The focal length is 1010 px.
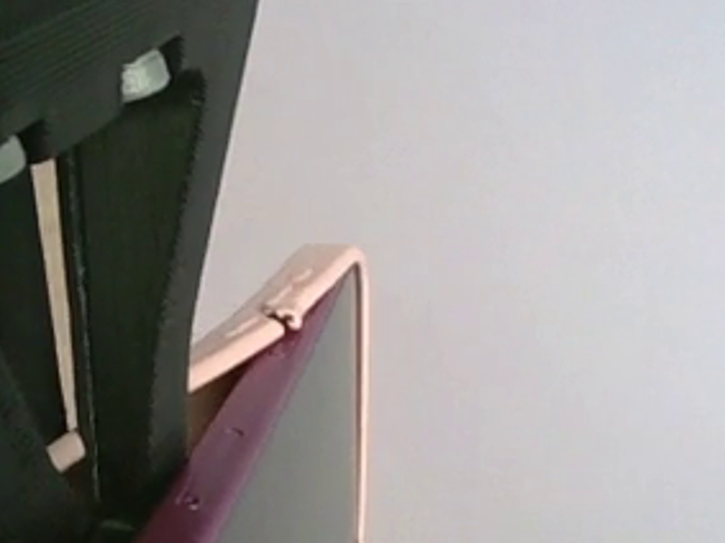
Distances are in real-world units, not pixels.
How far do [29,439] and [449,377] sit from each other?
47.5 centimetres

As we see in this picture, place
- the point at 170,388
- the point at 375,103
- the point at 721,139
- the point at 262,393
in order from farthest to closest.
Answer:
the point at 375,103, the point at 721,139, the point at 262,393, the point at 170,388

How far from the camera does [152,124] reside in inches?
3.79

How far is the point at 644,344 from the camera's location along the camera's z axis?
0.52 meters

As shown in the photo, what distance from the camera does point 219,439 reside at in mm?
117

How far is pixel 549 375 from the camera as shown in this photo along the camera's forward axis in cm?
53.3

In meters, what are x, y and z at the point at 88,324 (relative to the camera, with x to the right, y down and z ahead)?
(-0.028, 0.005, 0.101)

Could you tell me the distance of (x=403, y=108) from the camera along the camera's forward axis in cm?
55.6

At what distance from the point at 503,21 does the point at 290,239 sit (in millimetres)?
157

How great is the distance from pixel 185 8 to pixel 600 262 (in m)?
0.46

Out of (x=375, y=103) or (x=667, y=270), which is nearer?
(x=667, y=270)

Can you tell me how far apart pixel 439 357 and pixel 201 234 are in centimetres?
45.2

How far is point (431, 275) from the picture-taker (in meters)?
0.55

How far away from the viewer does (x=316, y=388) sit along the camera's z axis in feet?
0.50

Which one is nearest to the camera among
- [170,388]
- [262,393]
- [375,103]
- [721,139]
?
[170,388]

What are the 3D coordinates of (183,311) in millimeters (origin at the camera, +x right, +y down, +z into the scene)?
(-19, 4, 104)

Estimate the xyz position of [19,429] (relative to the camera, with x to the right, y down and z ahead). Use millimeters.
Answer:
(-28, 13, 78)

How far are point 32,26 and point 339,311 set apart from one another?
0.350 ft

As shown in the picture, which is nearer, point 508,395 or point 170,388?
point 170,388

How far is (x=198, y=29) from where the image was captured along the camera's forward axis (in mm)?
90

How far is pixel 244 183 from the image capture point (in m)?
0.58
